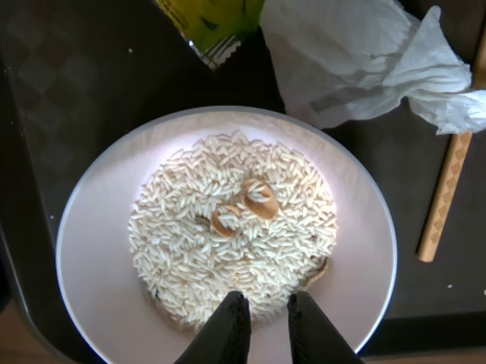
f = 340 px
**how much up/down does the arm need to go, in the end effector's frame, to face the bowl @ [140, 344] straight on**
Down 1.9 inches.

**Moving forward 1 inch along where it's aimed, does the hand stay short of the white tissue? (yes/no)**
Yes.

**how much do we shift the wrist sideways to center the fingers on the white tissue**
Right 1.4 inches.

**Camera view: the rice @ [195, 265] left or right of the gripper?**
Left.

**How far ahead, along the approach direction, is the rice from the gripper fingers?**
1.9 inches.

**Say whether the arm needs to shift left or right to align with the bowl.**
Left.

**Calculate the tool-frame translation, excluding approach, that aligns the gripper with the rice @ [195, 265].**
Left 1.1 inches, then down 0.9 inches.

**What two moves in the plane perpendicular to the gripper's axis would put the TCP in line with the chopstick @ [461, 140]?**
Right 3.5 inches, then up 1.0 inches.

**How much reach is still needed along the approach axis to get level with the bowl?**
1.1 inches.

